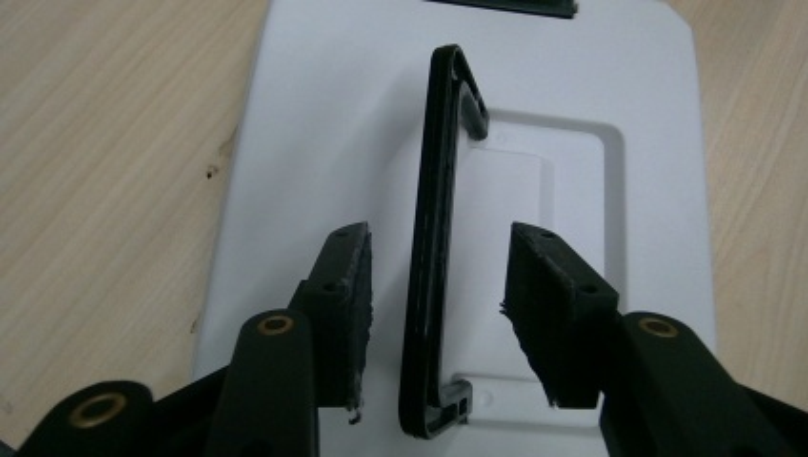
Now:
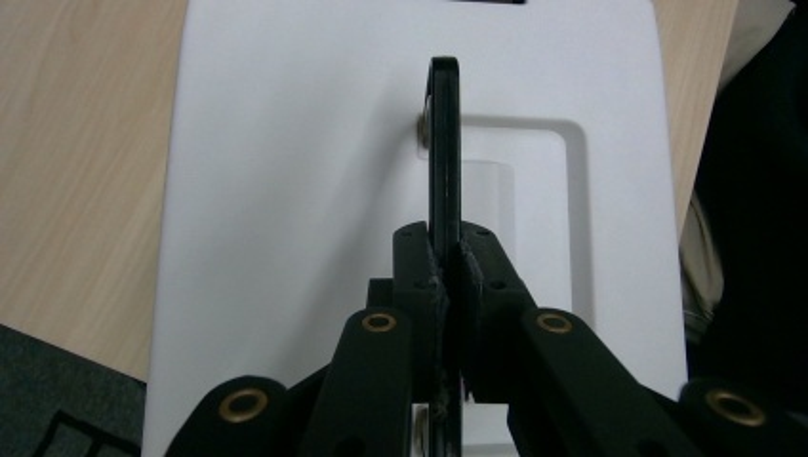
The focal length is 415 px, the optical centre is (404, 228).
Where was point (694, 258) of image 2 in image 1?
out of view
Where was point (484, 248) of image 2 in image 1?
on the gripper
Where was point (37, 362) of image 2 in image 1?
out of view
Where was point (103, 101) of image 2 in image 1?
out of view
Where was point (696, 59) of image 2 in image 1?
out of view
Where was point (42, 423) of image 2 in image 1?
out of view
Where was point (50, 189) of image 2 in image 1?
out of view
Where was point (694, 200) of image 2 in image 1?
out of view
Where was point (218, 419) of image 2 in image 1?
on the gripper
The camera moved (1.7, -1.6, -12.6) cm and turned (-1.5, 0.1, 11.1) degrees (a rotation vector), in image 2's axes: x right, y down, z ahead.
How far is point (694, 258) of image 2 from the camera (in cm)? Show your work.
In image 1: out of view, so can't triangulate
Depth by eye ~ 38.0 cm
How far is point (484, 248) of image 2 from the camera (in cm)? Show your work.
In image 1: it moves with the camera, so can't triangulate
Depth by eye ~ 9.9 cm
